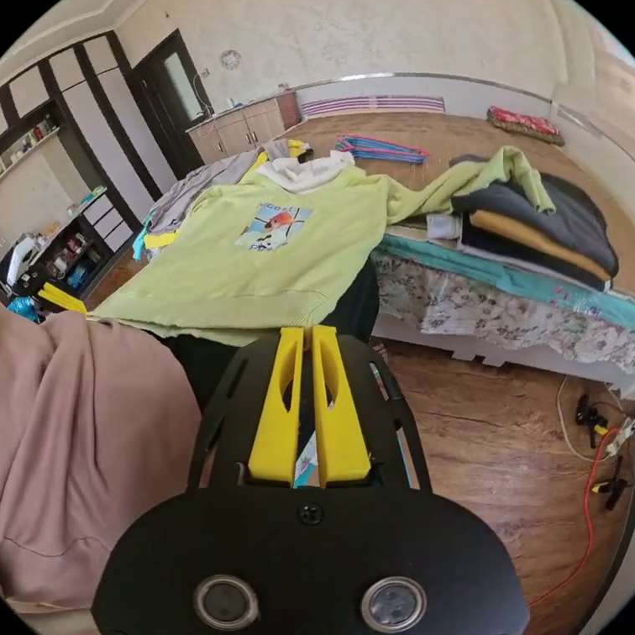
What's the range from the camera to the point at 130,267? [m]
2.376 metres
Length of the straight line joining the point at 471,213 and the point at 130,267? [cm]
336.3 centimetres
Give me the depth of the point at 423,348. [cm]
102.7 centimetres
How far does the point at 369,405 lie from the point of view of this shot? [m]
0.076 metres
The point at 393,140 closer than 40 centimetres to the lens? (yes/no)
No
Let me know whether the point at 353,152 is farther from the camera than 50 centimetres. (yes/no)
Yes
